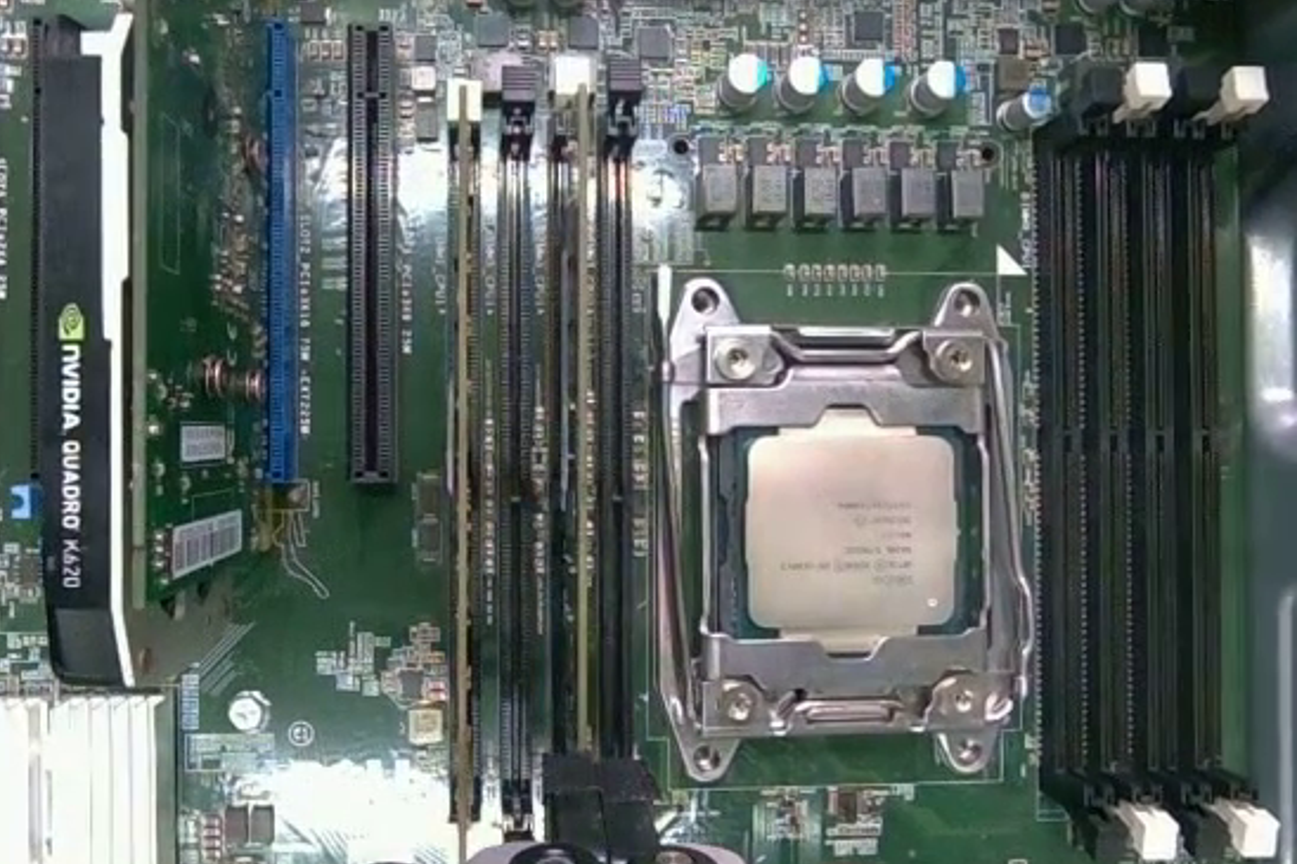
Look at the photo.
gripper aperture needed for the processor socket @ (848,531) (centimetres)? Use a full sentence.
To fit around the processor socket @ (848,531), the fingers should spread 4.4 centimetres.
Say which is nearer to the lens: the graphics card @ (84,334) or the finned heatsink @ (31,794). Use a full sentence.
From the camera's viewpoint, the closer of the graphics card @ (84,334) and the finned heatsink @ (31,794) is the graphics card.
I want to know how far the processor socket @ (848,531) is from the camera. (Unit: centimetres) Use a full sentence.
From the viewpoint of this photo, the processor socket @ (848,531) is 18.8 centimetres away.
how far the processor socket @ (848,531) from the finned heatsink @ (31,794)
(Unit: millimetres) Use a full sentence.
The estimated distance from the finned heatsink @ (31,794) to the processor socket @ (848,531) is 166 millimetres.
